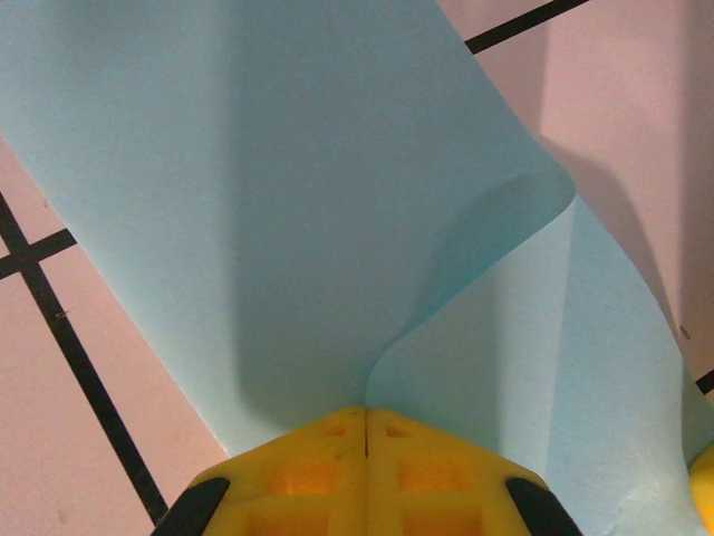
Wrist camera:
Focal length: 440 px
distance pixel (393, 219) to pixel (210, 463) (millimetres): 66
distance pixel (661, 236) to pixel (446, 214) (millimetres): 56
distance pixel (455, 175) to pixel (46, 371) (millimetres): 98
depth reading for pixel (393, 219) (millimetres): 101
